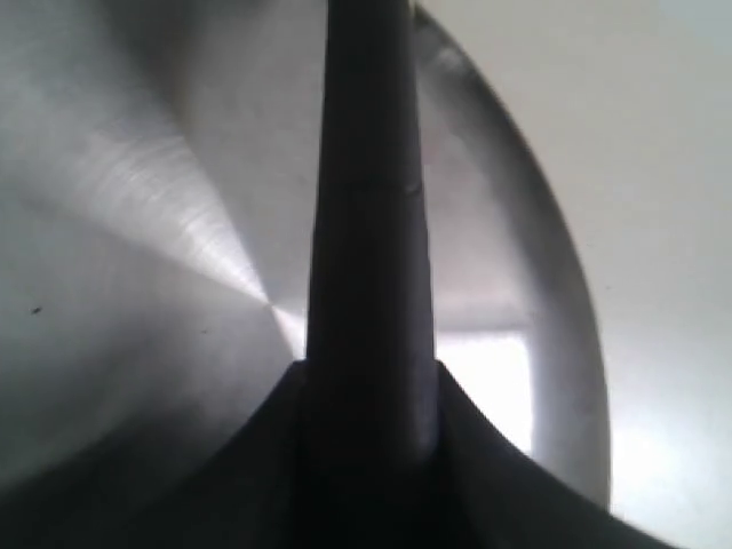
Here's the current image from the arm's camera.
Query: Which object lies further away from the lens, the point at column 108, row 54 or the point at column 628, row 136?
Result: The point at column 628, row 136.
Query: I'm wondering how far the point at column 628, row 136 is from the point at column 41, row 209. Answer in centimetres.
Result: 30.1 centimeters.
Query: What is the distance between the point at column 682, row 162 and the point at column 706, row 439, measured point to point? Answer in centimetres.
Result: 17.1 centimeters.
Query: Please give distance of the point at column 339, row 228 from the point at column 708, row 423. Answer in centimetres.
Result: 27.0 centimeters.
